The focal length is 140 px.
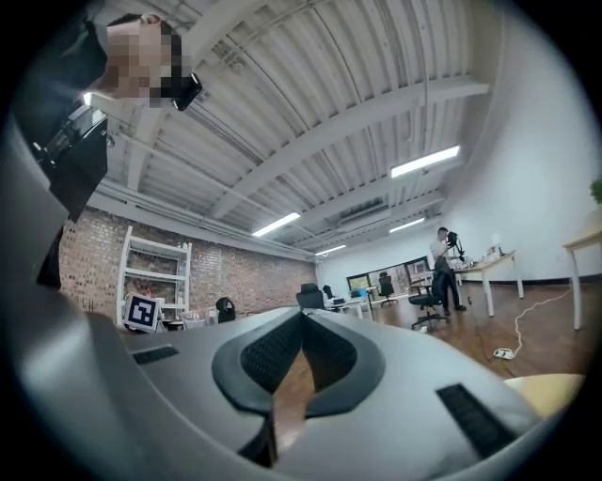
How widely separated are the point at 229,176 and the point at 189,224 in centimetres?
144.2

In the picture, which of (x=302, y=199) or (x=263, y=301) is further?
(x=263, y=301)

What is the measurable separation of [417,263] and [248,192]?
19.645 ft

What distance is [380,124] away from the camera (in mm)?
1525

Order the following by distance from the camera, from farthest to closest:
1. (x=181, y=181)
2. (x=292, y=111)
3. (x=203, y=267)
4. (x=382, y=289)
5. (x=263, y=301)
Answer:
(x=382, y=289)
(x=263, y=301)
(x=203, y=267)
(x=181, y=181)
(x=292, y=111)

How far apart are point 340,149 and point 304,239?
3524 mm

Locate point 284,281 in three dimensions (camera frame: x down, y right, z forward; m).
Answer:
(1.460, -0.559, 4.607)

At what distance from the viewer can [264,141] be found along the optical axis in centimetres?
165.6

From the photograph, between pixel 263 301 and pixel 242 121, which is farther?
pixel 263 301

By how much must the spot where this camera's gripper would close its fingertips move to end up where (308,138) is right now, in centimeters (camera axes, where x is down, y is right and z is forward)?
(-129.2, 10.3, 146.0)

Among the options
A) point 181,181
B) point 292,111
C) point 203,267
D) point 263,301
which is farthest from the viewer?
point 263,301

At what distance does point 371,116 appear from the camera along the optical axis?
1206mm

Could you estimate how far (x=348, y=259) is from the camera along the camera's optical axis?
17.608ft

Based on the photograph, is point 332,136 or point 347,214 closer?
point 332,136

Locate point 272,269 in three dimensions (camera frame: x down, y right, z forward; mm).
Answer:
(981, -901, 4314)

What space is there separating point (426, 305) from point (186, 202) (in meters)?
4.778

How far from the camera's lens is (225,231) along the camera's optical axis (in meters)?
2.901

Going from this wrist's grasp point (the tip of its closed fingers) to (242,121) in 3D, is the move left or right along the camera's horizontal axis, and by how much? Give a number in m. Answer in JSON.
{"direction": "left", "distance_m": 0.695}

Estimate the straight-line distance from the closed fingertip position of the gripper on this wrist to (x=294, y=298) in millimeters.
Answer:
5060

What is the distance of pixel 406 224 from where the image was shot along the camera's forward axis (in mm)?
4036

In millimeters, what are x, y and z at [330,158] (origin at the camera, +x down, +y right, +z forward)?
(-1269, 467, 2077)

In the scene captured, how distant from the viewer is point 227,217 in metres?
3.185

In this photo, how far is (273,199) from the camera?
2876 mm

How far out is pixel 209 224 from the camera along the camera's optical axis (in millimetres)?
2555

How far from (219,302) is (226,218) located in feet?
7.670

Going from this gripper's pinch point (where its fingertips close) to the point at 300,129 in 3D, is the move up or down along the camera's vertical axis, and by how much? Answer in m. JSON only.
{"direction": "up", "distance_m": 1.451}

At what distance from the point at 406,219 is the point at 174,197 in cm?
651.4
